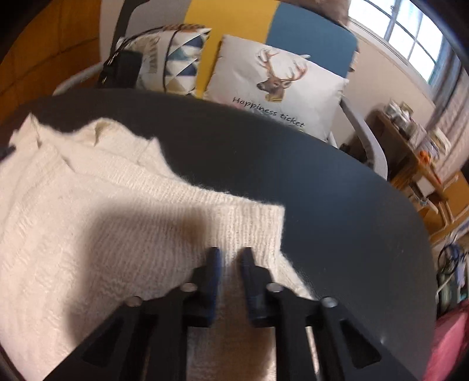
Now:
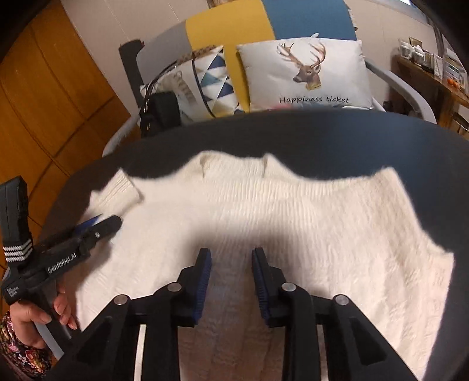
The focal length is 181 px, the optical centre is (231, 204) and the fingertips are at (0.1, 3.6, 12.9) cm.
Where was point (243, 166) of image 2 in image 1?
[131, 144]
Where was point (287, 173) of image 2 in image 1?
[161, 163]
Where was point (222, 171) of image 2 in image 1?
[112, 143]
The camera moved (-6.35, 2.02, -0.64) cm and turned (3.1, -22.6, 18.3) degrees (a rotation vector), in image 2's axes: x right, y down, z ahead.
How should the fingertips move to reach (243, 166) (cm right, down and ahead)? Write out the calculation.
In image 1: (131, 144)
Lens distortion: too large to triangulate
Estimated depth ≈ 20.3 cm
Right of the camera = (x - centre x) · depth / focal length = (243 - 231) · 20.3 / 181 = 1.3 cm
Down from the camera = (y - centre y) · depth / focal length = (166 - 204) · 20.3 / 181 = -4.3 cm
From the fingertips = (right, down, depth) - fingertips = (1.3, -4.3, 20.3) - (0.1, 3.6, 12.9) = (1.2, -7.9, 7.4) cm
Is that point where the fingertips would close? no
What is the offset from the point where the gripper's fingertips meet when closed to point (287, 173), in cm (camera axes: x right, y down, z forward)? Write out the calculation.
In image 1: (161, 163)
Lens distortion: too large to triangulate
Estimated depth ≈ 17.4 cm
Right of the camera ≈ 5.6 cm
Down from the camera ≈ -3.1 cm
From the fingertips = (right, down, depth) - fingertips = (5.6, -3.1, 17.4) - (0.1, 3.6, 12.9) = (5.5, -6.7, 4.5) cm
Is that point where the fingertips would close? no
